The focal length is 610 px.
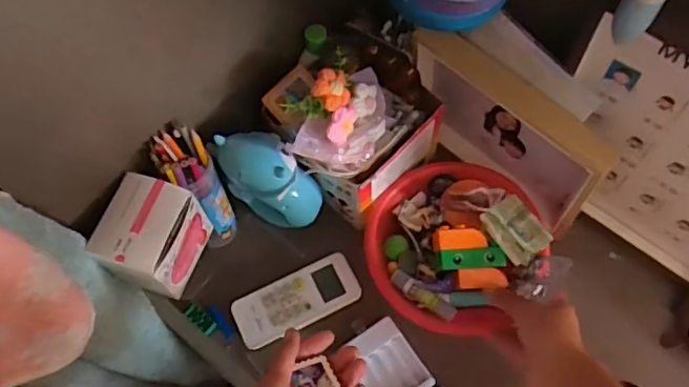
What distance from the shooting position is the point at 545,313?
519mm

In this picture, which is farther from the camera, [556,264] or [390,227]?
[390,227]

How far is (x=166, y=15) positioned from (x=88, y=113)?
0.319 feet

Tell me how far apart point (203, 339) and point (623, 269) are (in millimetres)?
434

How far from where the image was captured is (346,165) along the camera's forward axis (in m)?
0.58

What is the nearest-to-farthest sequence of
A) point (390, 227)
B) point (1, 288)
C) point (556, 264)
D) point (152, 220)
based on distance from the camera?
point (1, 288), point (152, 220), point (556, 264), point (390, 227)

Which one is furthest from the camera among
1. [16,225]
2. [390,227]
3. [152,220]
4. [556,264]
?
[390,227]

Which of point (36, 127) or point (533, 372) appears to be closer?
point (36, 127)

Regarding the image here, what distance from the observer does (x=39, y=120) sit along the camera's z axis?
0.44 metres

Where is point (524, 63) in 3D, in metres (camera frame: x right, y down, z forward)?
(0.156, -0.112, 0.530)

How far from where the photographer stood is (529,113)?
21.77 inches

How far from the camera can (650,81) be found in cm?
48.1

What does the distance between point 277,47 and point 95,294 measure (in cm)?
28.8

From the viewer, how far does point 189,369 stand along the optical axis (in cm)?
69.8

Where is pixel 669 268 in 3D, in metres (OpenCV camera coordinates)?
(0.327, 0.076, 0.616)

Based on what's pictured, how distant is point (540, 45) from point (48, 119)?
1.294ft

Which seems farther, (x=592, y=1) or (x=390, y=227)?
(x=390, y=227)

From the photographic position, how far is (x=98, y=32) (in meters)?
0.43

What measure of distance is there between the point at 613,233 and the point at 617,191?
0.185ft

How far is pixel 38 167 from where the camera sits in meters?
0.47

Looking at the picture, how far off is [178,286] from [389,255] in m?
0.21

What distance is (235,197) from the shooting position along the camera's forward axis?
66.2 centimetres

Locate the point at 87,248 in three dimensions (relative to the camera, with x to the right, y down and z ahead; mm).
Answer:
(-212, 45, 504)
